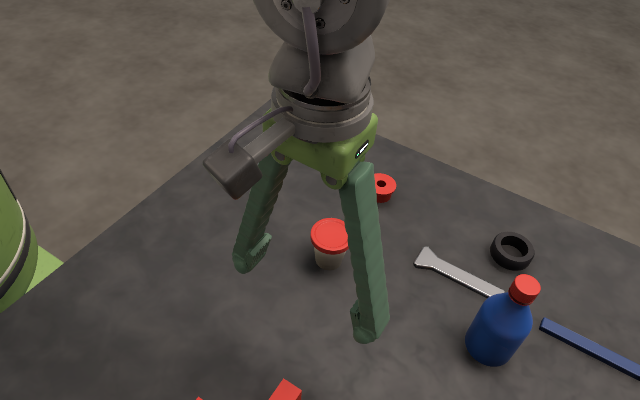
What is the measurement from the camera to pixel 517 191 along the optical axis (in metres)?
2.217

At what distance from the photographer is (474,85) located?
2.798m

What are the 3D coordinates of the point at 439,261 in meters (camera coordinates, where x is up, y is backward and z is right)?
(-0.089, -0.712, 0.173)

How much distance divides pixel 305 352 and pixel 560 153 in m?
2.218

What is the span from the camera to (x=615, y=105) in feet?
9.019

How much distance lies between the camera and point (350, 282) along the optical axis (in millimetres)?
687

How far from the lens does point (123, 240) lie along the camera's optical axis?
0.712 metres

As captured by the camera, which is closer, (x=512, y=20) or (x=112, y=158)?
(x=112, y=158)

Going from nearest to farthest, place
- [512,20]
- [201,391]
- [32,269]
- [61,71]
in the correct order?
[201,391] → [32,269] → [61,71] → [512,20]

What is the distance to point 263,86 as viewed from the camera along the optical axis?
2.658 metres

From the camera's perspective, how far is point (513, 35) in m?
3.244

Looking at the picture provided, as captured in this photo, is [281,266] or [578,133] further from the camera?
[578,133]

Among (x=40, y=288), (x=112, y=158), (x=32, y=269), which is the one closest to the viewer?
(x=40, y=288)

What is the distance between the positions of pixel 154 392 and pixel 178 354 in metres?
0.050

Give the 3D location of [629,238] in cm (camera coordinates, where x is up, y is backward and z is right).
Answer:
(-16.2, -206.4, 130.2)

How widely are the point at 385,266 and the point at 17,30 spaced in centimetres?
308.0

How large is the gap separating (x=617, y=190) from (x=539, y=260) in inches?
73.09

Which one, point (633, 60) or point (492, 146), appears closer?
point (492, 146)

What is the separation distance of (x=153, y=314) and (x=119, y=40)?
2.682 m

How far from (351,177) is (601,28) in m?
3.788

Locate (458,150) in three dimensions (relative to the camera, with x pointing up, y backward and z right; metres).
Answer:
(0.241, -2.390, 0.675)

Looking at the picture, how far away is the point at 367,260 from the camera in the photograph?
1.312 feet

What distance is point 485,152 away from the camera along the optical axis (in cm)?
239.3
